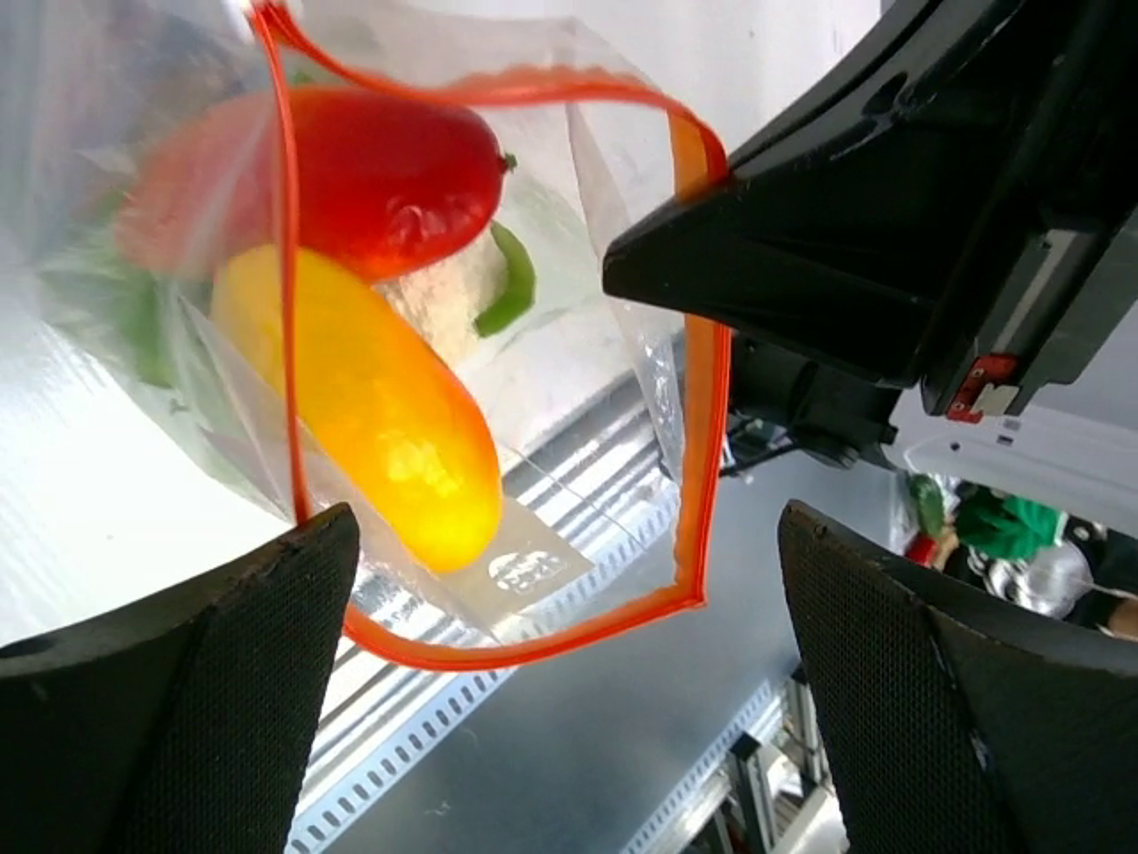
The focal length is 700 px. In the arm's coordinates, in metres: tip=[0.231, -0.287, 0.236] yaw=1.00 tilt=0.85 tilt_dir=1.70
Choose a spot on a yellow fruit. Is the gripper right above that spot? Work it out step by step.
Yellow fruit: at (384, 408)
Going straight down, the gripper lands at: (424, 428)
Error right in the image: about -0.009 m
Error up in the image: about 0.007 m
Image right, in the arm's axes = (cos(yaw), sin(yaw)) = (cos(1.00), sin(1.00)) = (0.540, 0.841)
Image up, in the arm's axes = (-sin(yaw), cos(yaw)) = (-0.841, 0.540)
Move = error right * image right + error up * image up = -0.009 * (0.540, 0.841) + 0.007 * (-0.841, 0.540) = (-0.011, -0.004) m
New position = tip + move = (0.231, -0.287) + (-0.011, -0.004) = (0.220, -0.291) m
Distance to move = sqrt((-0.011)^2 + (-0.004)^2) = 0.012 m
Lined up (within 0.02 m)? 0.012 < 0.02, so yes
